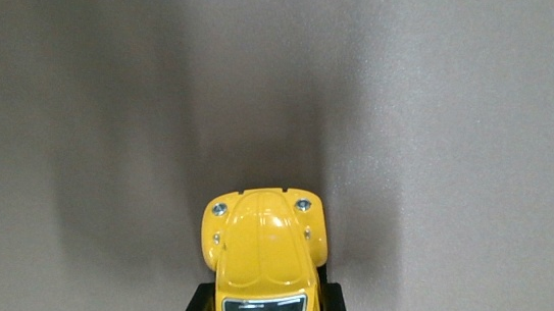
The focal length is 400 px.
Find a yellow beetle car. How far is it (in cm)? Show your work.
Location: (263, 236)
Opposite edges: (215, 295), (318, 295)
Apparent span = 318 − 215 = 103 px
True span ≈ 3.5 cm
Depth = focal length × true span / apparent span = 400 × 3.5 / 103 = 13.6 cm
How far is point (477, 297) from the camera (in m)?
0.168
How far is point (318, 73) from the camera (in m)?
0.154
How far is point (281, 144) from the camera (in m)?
0.158
